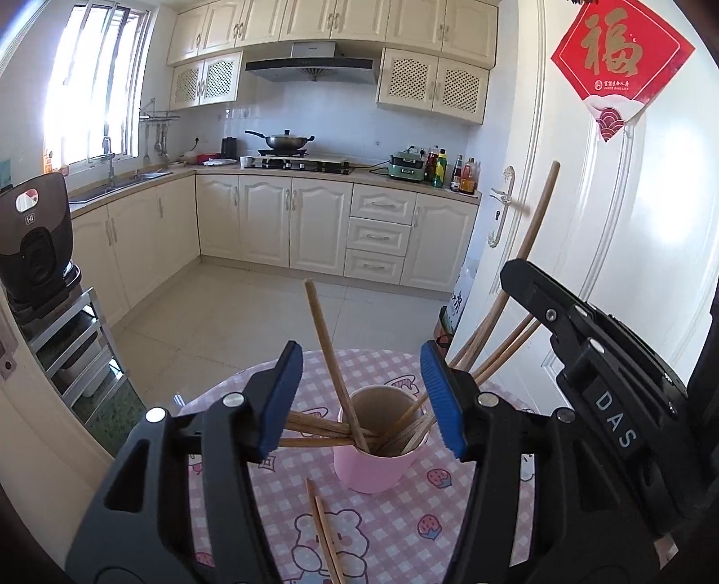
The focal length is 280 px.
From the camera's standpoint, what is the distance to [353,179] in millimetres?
1648

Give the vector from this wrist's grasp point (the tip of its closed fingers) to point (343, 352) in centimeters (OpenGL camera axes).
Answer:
(-2.8, -8.4, -29.7)

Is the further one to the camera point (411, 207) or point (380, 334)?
point (411, 207)

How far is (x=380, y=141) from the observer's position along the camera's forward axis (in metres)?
1.992

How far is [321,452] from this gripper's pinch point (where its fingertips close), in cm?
22.2

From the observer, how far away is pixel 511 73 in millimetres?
1100

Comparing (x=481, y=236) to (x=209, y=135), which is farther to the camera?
(x=209, y=135)

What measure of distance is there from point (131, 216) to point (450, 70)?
2.209 m

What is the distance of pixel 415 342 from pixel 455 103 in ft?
5.243

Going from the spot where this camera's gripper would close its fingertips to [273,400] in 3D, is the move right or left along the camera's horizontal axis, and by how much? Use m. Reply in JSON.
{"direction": "left", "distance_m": 0.029}

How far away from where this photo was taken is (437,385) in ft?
0.323

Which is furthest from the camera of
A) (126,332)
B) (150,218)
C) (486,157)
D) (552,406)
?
(486,157)

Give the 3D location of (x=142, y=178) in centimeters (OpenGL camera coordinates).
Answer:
(-150.3, 67.5, -137.0)

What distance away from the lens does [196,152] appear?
2.094 meters

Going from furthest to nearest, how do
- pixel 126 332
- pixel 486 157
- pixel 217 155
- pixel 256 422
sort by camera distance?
pixel 217 155
pixel 486 157
pixel 126 332
pixel 256 422

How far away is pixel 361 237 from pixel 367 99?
1.119 meters

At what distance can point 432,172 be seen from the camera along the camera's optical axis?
1845 mm

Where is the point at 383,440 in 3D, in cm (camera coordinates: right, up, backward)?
(2.0, -15.3, -22.8)

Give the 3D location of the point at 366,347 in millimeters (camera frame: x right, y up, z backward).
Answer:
(21, -375, -1452)

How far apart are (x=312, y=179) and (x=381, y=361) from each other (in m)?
1.492

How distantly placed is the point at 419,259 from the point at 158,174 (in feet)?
6.467

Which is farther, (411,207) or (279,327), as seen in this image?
(411,207)

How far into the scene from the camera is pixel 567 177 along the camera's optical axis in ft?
1.477

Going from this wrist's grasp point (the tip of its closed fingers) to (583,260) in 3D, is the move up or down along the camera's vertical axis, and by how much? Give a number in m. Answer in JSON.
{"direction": "up", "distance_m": 0.066}

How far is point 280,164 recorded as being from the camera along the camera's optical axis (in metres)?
1.783

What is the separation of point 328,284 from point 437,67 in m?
1.738

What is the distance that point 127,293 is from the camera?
1.205 m
